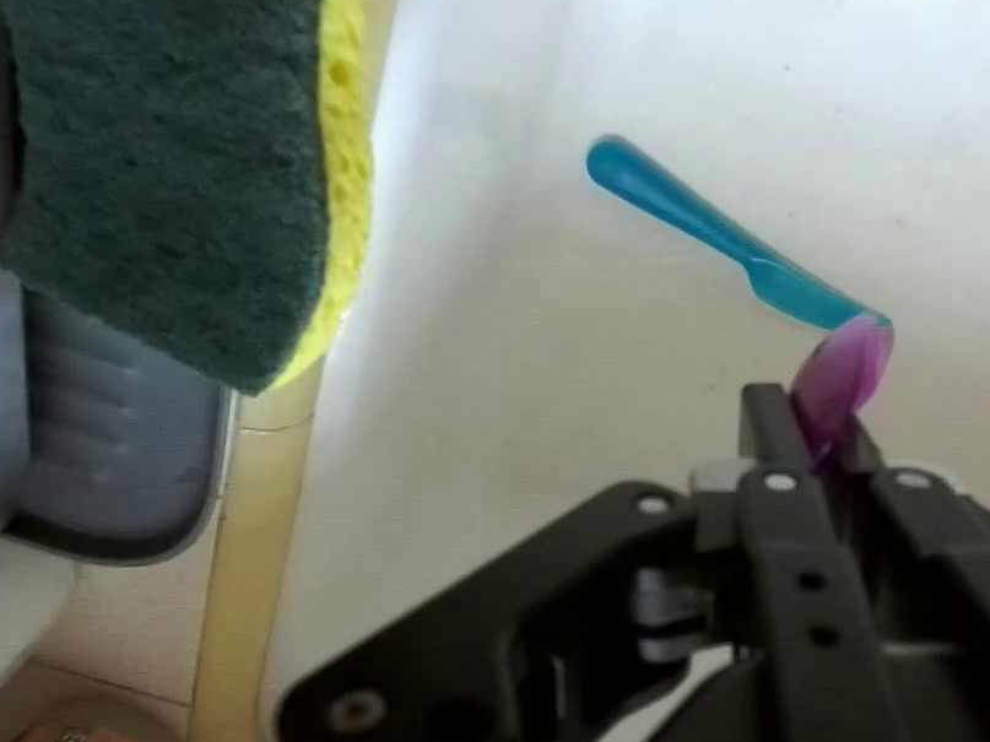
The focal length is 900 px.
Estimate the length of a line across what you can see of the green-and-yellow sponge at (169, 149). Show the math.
Real span ≈ 7.0 cm
Edges: (25, 149), (368, 149)
Span in pixels = 368 − 25 = 343 px
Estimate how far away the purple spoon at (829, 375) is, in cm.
17.0
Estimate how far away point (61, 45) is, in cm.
17.2
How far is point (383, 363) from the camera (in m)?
0.474
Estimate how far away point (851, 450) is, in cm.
14.1
